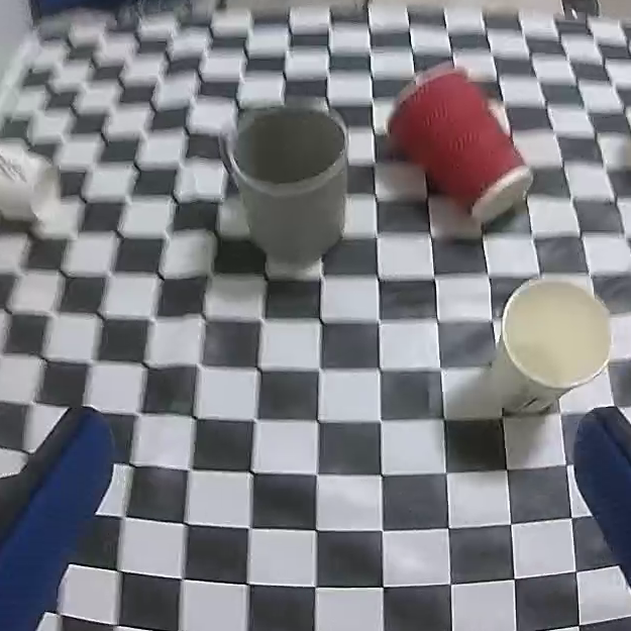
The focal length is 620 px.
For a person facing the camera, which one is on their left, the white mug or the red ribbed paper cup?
The red ribbed paper cup.

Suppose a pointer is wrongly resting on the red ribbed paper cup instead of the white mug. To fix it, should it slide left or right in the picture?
Left.

